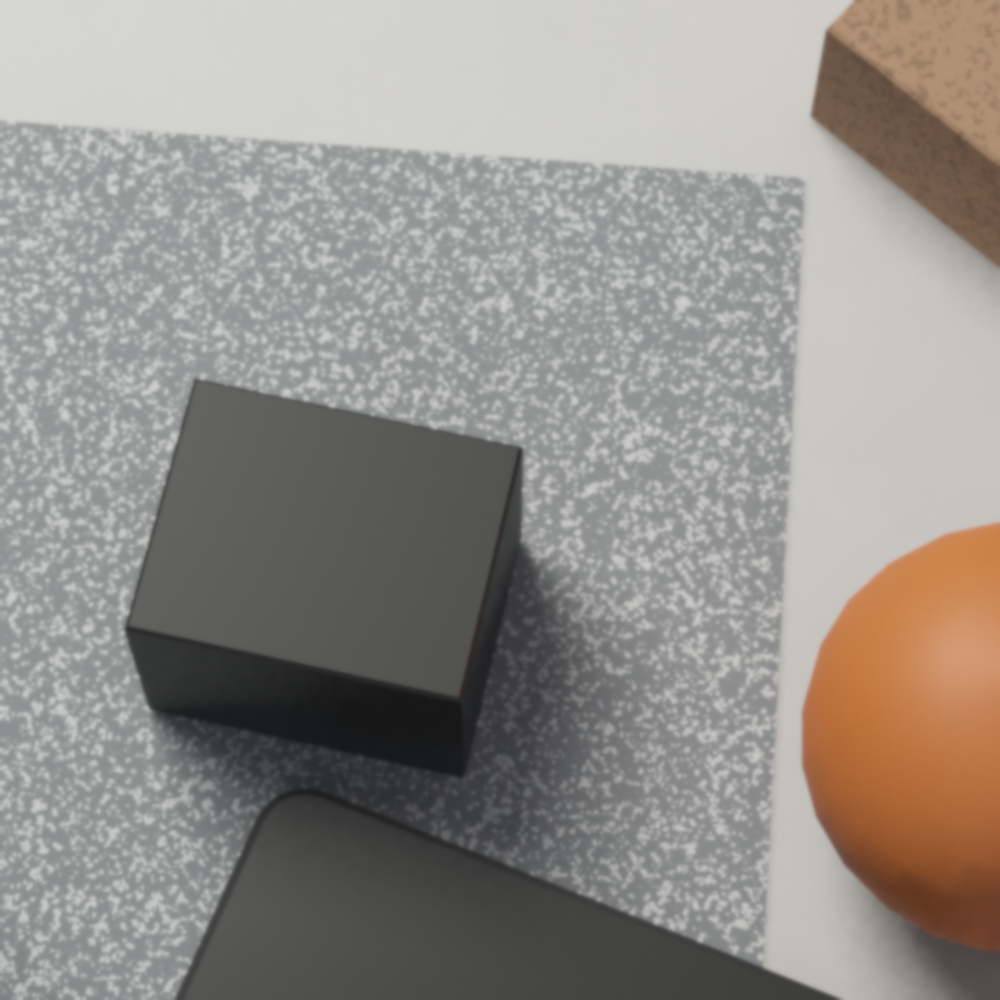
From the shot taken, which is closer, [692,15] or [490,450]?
[490,450]

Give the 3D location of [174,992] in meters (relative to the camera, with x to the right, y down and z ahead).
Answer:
(-0.065, 0.098, 0.693)

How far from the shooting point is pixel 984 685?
0.64m

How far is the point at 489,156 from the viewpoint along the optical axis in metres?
0.76

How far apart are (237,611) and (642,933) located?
10.4 cm

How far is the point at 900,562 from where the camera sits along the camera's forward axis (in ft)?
2.19

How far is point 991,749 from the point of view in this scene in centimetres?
63.5

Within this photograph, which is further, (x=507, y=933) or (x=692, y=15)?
(x=692, y=15)

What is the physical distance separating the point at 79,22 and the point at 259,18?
40 mm

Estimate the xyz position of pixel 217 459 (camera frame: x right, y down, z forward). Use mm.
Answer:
(-55, -8, 678)

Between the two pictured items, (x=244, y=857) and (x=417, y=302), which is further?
(x=417, y=302)

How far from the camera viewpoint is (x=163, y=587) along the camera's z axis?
668 millimetres

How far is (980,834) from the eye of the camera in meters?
0.64

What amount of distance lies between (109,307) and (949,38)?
18.6 cm

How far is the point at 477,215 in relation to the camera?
0.75 m

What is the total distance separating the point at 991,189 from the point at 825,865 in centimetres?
14.4

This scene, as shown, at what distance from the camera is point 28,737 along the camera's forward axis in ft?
2.34

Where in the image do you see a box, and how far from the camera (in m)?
(327, 577), 0.669 m
